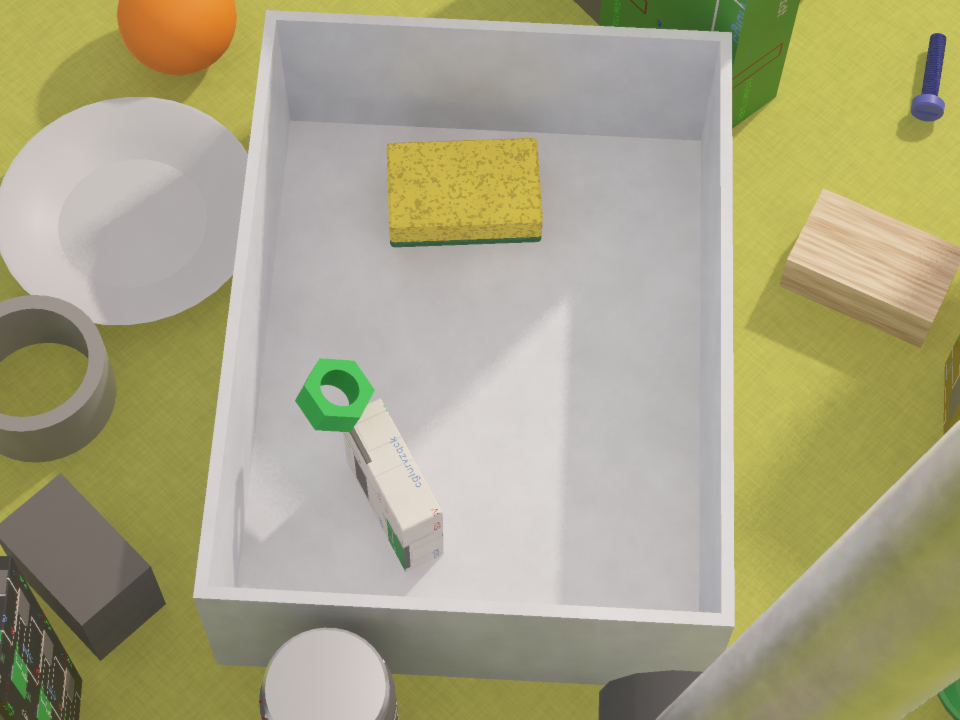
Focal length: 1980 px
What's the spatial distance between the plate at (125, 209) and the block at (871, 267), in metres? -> 0.50m
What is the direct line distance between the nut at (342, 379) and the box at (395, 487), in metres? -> 0.07m
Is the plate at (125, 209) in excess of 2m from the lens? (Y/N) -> N
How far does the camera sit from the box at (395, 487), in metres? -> 1.18m
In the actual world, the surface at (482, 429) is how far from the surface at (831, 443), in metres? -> 0.22m
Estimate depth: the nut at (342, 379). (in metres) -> 1.19m
